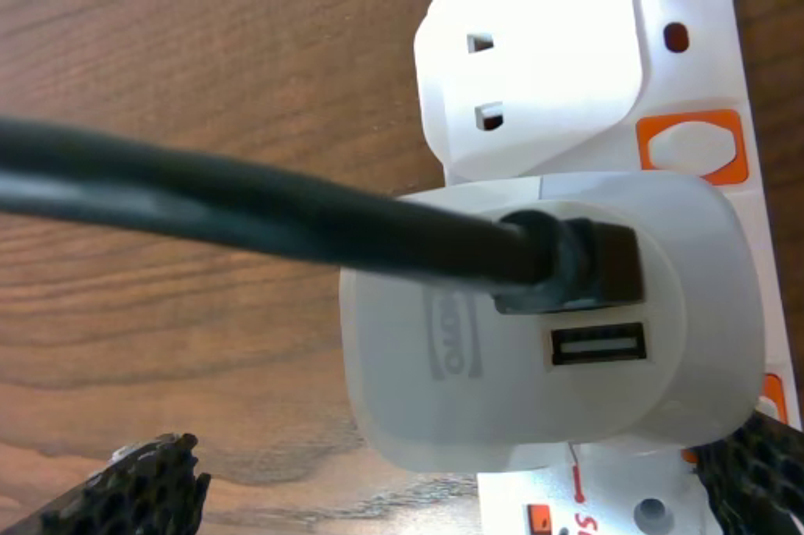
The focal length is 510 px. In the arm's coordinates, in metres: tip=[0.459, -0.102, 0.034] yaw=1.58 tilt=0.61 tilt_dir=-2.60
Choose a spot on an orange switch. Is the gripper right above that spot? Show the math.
Orange switch: pixel (540, 517)
Spot straight below the gripper: (425, 464)
Error right in the image: about 0.019 m
Error up in the image: about -0.015 m
Image right, in the arm's axes = (cos(yaw), sin(yaw)) = (cos(1.58), sin(1.58)) = (-0.009, 1.000)
Image up, in the arm's axes = (-sin(yaw), cos(yaw)) = (-1.000, -0.009)
Move = error right * image right + error up * image up = 0.019 * (-0.009, 1.000) + (-0.015) * (-1.000, -0.009) = (0.015, 0.019) m
Goal = tip + move = (0.459, -0.102) + (0.015, 0.019) = (0.474, -0.083) m
Distance to move = sqrt(0.015^2 + 0.019^2) = 0.024 m
Lined up (within 0.02 m)? 0.024 >= 0.02, so no
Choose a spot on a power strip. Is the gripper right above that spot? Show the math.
Power strip: pixel (603, 507)
Spot straight below the gripper: (425, 464)
Error right in the image: about 0.032 m
Error up in the image: about -0.011 m
Image right, in the arm's axes = (cos(yaw), sin(yaw)) = (cos(1.58), sin(1.58)) = (-0.009, 1.000)
Image up, in the arm's axes = (-sin(yaw), cos(yaw)) = (-1.000, -0.009)
Move = error right * image right + error up * image up = 0.032 * (-0.009, 1.000) + (-0.011) * (-1.000, -0.009) = (0.011, 0.032) m
Goal = tip + move = (0.459, -0.102) + (0.011, 0.032) = (0.470, -0.070) m
Distance to move = sqrt(0.011^2 + 0.032^2) = 0.034 m
Lined up (within 0.02 m)? 0.034 >= 0.02, so no
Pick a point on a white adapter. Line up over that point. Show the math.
White adapter: pixel (484, 387)
Spot straight below the gripper: (425, 464)
Error right in the image: about 0.015 m
Error up in the image: about 0.017 m
Image right, in the arm's axes = (cos(yaw), sin(yaw)) = (cos(1.58), sin(1.58)) = (-0.009, 1.000)
Image up, in the arm's axes = (-sin(yaw), cos(yaw)) = (-1.000, -0.009)
Move = error right * image right + error up * image up = 0.015 * (-0.009, 1.000) + 0.017 * (-1.000, -0.009) = (-0.017, 0.015) m
Goal = tip + move = (0.459, -0.102) + (-0.017, 0.015) = (0.442, -0.087) m
Distance to move = sqrt((-0.017)^2 + 0.015^2) = 0.023 m
Lined up before moving (within 0.02 m)? 0.023 >= 0.02, so no
